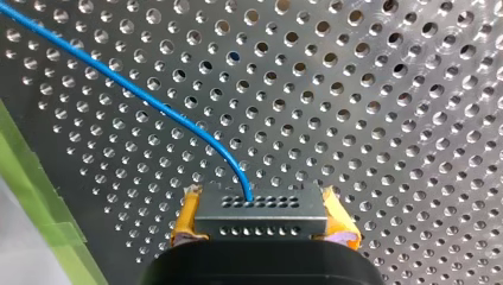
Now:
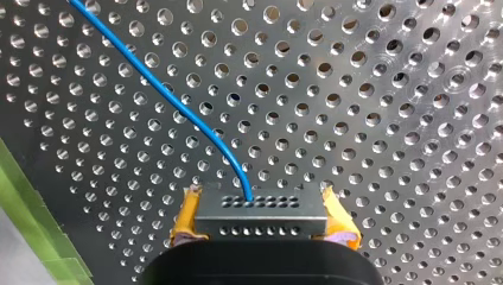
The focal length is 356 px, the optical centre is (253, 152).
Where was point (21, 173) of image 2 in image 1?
[19, 134]
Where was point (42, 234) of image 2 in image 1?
[37, 197]
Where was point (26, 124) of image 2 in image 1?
[25, 81]
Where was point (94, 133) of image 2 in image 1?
[93, 92]
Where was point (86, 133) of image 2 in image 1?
[84, 92]
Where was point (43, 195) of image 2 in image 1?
[40, 156]
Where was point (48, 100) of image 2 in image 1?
[47, 57]
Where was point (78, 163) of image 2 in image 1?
[76, 123]
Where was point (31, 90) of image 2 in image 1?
[31, 47]
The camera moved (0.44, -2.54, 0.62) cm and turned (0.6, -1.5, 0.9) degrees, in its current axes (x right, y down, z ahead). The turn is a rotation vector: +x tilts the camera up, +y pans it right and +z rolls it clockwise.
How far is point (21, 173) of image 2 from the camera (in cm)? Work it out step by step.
In image 1: (19, 134)
Lens distortion: small
Without the rotation = (19, 134) rotated by (-0.6, 1.5, -0.9) degrees = (32, 142)
Shift in y = 142 - 173 = -31 px
Pixels from centre = 142 - 152 = -10 px
Depth = (focal length * move down - pixels from centre * move ahead) / shift = (356 * (-2.54) - (-10) * 0.62) / (-31) = (-904.24 - (-6.2)) / (-31) = -898.04 / (-31) = 29.0 cm
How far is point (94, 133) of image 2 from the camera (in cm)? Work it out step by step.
In image 1: (93, 92)
Lens distortion: small
Without the rotation = (93, 92) rotated by (-0.6, 1.5, -0.9) degrees = (103, 99)
Shift in y = 99 - 133 = -34 px
Pixels from centre = 99 - 152 = -53 px
Depth = (focal length * move down - pixels from centre * move ahead) / shift = (356 * (-2.54) - (-53) * 0.62) / (-34) = (-904.24 - (-32.86)) / (-34) = -871.38 / (-34) = 25.6 cm
